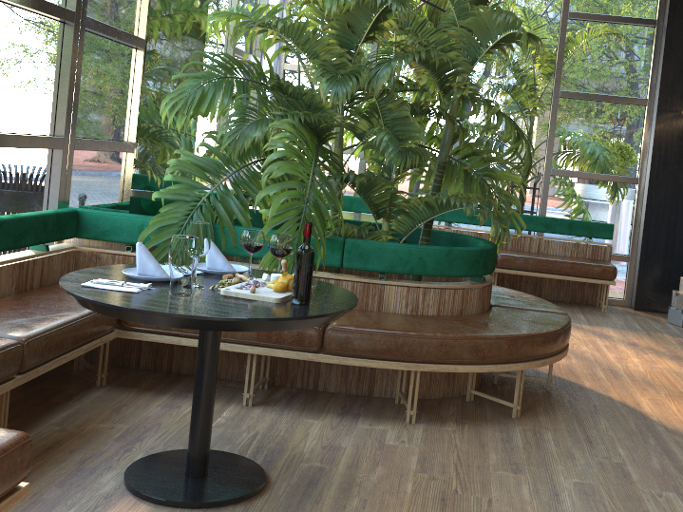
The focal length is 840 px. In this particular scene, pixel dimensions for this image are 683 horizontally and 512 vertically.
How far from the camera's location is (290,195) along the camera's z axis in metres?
4.28

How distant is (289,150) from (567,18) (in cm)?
504

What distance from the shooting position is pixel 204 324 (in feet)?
9.12

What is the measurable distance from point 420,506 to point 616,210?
6.00 m

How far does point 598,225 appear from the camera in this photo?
331 inches

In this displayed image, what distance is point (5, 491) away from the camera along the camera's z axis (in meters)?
2.34

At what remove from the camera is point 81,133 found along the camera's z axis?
4861mm

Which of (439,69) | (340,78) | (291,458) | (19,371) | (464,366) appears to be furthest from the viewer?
(439,69)

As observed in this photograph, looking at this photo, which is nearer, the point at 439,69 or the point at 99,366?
the point at 99,366

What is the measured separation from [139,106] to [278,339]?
162 centimetres

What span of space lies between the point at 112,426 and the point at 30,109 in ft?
5.76

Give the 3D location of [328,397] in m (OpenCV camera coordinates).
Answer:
(-0.06, 0.75, 4.59)

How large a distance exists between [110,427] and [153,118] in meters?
1.94

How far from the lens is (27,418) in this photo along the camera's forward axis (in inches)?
154

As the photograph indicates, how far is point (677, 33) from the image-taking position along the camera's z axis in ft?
26.3

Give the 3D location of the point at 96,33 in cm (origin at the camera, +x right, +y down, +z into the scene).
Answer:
(-138, -125, 478)

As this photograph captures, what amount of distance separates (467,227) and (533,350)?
4500 millimetres

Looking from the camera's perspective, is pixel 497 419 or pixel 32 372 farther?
pixel 497 419

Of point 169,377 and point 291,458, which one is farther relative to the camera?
point 169,377

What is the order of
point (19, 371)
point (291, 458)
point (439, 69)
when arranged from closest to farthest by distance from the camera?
1. point (19, 371)
2. point (291, 458)
3. point (439, 69)

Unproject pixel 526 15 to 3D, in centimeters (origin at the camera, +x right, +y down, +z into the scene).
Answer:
(191, -249, 846)

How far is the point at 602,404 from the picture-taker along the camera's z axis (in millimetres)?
4899

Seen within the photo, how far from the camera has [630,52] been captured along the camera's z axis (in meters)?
8.34
